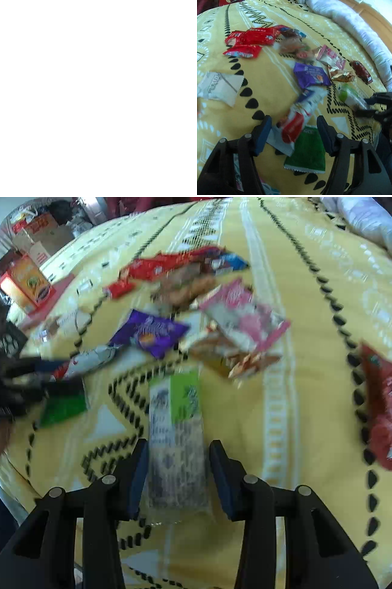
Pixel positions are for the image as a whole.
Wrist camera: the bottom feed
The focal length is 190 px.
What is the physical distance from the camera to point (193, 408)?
0.433 ft

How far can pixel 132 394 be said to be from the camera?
16.3cm

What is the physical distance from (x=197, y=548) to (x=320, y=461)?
0.109 meters

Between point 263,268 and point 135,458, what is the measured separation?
0.933 feet

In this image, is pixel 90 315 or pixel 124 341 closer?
pixel 124 341

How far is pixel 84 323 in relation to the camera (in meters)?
0.232

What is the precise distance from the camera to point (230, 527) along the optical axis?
4.00 inches

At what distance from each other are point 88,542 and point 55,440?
161 millimetres

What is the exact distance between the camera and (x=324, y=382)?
13.6 cm

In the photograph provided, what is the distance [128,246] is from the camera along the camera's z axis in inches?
14.03

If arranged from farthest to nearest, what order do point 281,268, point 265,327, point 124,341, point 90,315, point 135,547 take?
point 90,315, point 281,268, point 124,341, point 265,327, point 135,547

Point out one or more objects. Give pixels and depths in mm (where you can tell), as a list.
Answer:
- clear green-labelled packet (177, 435)
- yellow bedspread (315, 377): 140 mm

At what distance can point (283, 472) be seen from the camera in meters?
0.112

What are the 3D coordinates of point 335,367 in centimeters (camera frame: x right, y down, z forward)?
(13.4, -2.5, 13.9)

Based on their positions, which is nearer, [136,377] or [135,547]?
[135,547]

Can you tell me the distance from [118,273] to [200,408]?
0.339m

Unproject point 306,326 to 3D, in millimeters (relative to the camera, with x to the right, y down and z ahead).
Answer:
(119, -70, 161)

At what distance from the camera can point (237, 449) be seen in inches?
5.03
